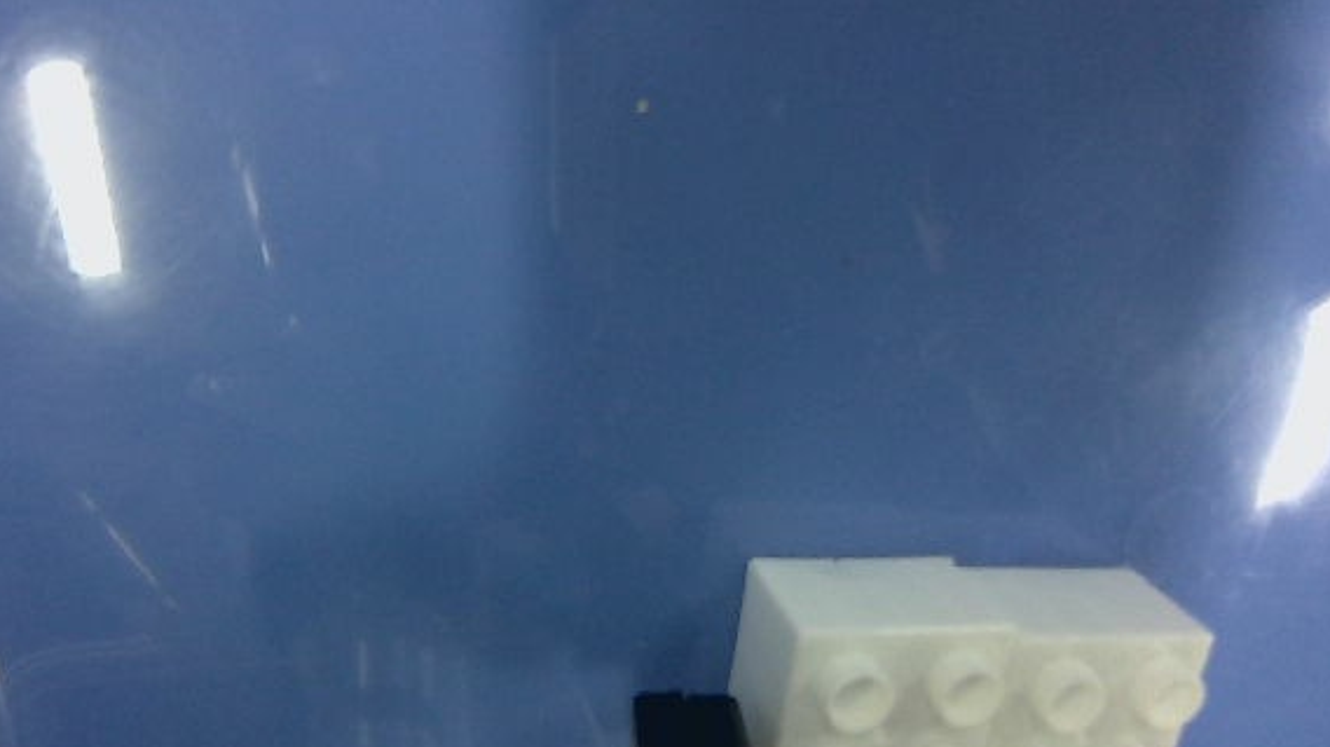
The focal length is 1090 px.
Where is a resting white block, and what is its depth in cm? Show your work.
Location: (907, 687)
Edges: (731, 684), (1201, 699)
Size in the image = √((1201 − 731)² + (699 − 684)²) = 470 px
Real size ≈ 6.7 cm
Depth = focal length × real size ÷ size in the image = 1090 × 6.7 ÷ 470 = 15.5 cm
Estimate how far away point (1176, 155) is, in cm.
15.0
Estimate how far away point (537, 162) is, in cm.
13.3
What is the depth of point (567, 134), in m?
0.133
